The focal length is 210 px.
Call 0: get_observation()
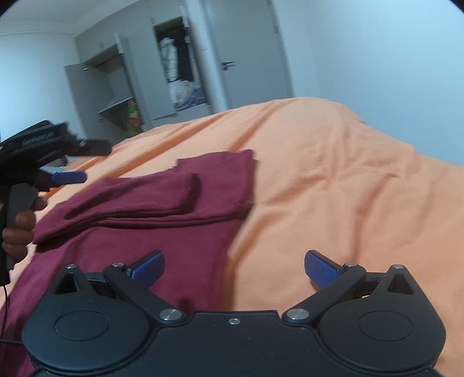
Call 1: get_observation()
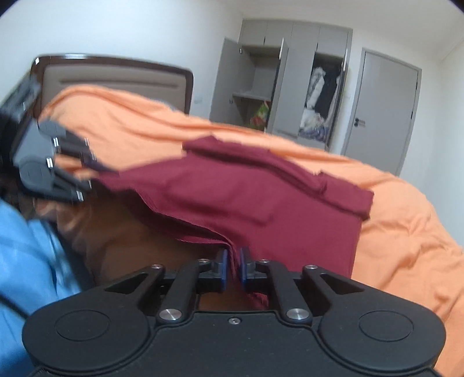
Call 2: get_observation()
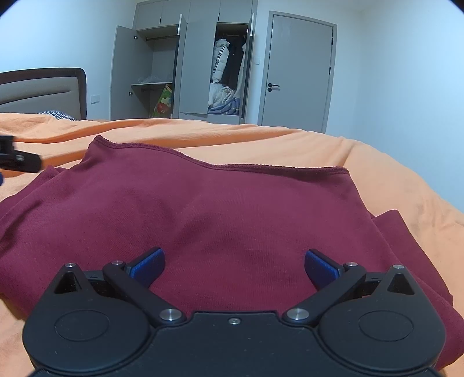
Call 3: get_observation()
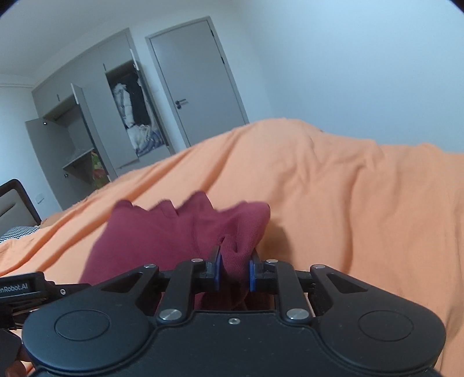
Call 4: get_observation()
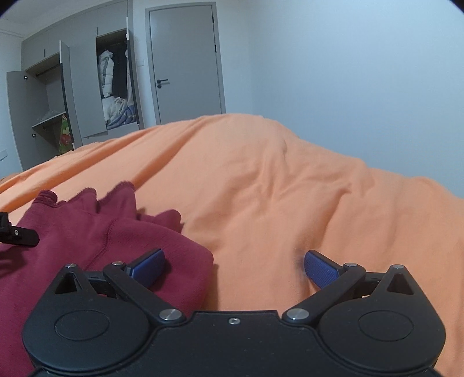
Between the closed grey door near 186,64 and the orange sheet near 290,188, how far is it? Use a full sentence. The straight-line distance between the orange sheet near 290,188 and the closed grey door near 186,64 is 8.8 ft.
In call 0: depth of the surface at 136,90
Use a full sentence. The surface at 136,90 is at a depth of 7.6 ft.
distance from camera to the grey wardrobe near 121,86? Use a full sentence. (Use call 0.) By my estimate, the grey wardrobe near 121,86 is 9.7 ft from the camera.
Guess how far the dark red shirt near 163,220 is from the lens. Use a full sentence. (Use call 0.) The dark red shirt near 163,220 lies at roughly 0.9 ft from the camera.
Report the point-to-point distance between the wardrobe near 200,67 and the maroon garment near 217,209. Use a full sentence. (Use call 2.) distance from the wardrobe near 200,67 to the maroon garment near 217,209 is roughly 9.3 ft
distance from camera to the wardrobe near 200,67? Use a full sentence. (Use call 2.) The picture puts the wardrobe near 200,67 at a depth of 8.0 ft.
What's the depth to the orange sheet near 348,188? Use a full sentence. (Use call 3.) The orange sheet near 348,188 is at a depth of 0.8 ft.
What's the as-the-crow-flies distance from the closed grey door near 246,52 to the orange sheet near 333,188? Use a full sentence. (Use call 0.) The straight-line distance between the closed grey door near 246,52 and the orange sheet near 333,188 is 8.8 ft.
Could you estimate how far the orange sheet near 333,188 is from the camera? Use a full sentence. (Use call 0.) The depth of the orange sheet near 333,188 is 0.9 ft.
